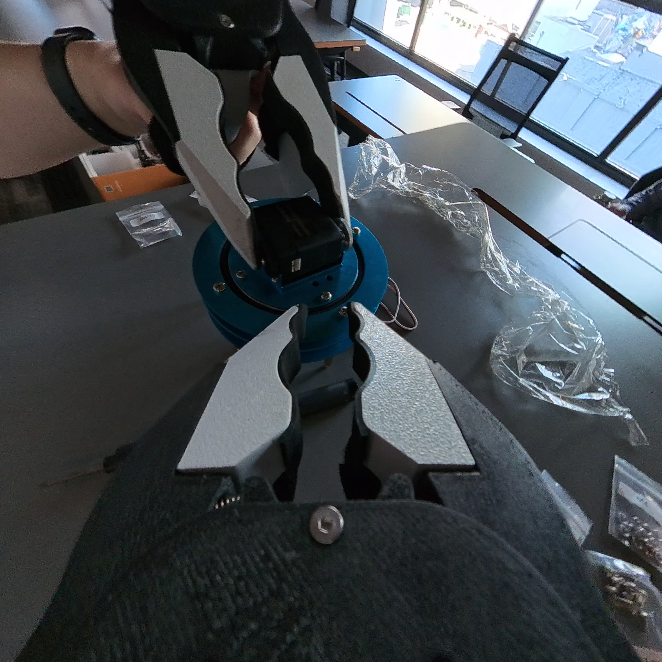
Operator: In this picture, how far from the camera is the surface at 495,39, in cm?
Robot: 266.4 cm
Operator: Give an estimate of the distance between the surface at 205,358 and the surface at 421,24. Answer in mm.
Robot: 4634 mm
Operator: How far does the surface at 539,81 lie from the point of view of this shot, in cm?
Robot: 174.8 cm
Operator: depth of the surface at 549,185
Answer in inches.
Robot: 16.8 in
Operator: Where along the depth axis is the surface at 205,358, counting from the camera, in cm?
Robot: 21.2 cm
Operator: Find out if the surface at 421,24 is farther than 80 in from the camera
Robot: yes
